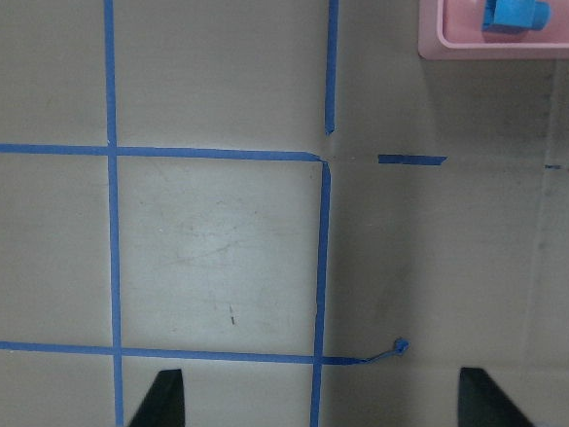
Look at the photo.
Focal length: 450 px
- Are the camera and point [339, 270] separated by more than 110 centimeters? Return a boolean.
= False
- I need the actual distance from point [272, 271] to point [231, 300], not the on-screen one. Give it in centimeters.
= 6.0
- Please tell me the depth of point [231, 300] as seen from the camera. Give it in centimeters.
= 52.9
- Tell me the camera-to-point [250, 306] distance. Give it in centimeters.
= 52.9
